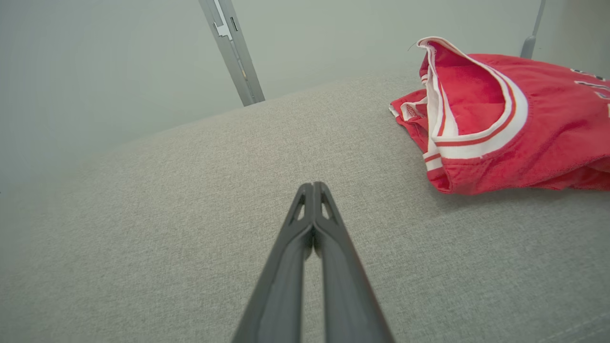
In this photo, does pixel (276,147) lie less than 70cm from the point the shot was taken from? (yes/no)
Yes.
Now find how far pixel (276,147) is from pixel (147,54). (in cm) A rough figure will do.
~59cm.
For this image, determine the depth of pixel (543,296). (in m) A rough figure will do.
~0.14m.
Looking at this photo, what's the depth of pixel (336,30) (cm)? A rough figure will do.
~68cm.
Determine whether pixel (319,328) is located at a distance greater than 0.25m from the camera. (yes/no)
No.
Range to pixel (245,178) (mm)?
~267mm.
